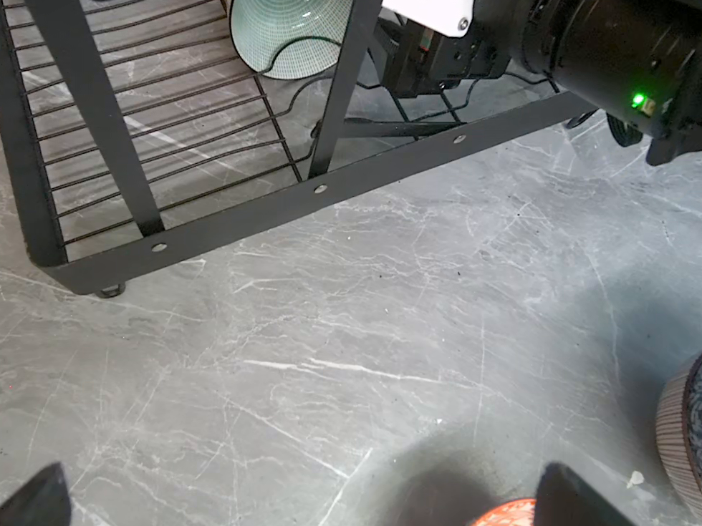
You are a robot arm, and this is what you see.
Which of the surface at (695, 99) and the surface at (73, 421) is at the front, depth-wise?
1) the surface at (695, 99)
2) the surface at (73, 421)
1
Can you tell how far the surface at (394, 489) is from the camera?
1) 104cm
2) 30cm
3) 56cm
2
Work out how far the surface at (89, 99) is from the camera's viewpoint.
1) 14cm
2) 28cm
1
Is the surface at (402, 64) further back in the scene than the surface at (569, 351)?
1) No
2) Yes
1
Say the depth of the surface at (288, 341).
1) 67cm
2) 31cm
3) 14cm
2
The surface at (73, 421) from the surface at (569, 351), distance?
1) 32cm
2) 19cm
1
